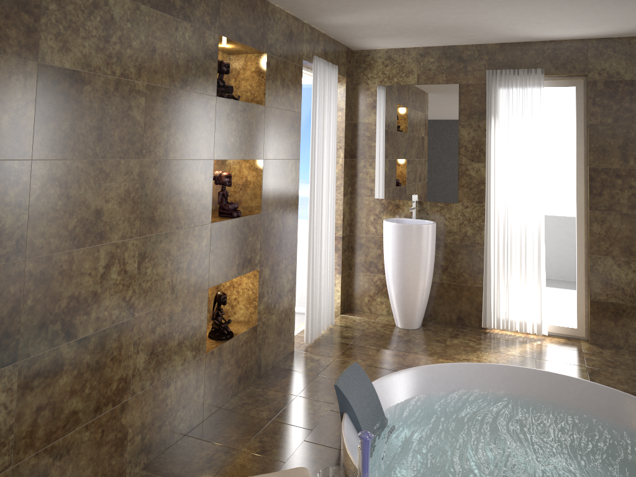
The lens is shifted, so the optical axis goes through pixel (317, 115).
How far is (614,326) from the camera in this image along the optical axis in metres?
4.27

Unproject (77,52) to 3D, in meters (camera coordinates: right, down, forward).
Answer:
(-0.96, -0.25, 2.14)

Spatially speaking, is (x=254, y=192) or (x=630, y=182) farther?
(x=630, y=182)

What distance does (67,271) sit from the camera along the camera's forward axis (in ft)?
6.88

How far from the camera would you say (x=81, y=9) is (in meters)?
2.16

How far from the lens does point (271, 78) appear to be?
368 centimetres

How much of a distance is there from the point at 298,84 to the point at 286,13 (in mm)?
548

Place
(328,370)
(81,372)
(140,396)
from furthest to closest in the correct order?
(328,370) > (140,396) > (81,372)

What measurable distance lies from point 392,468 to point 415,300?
219 cm

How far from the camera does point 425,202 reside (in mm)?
4917

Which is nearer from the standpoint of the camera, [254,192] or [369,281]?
[254,192]

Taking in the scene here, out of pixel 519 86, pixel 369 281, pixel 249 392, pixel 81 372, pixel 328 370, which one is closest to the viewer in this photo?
pixel 81 372

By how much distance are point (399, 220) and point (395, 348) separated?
116 cm

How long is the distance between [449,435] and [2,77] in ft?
8.54

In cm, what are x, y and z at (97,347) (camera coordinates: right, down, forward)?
(-92, 97, 224)

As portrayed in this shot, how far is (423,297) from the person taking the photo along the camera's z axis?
4.55 metres

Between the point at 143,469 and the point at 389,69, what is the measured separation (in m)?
3.69

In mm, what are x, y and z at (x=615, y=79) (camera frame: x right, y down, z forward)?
(2437, -294, 4401)

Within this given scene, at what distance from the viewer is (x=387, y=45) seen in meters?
4.99

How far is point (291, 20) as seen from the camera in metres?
3.98

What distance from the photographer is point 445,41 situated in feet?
15.7

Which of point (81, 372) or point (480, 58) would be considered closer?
point (81, 372)

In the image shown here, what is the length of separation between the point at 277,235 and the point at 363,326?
1471mm
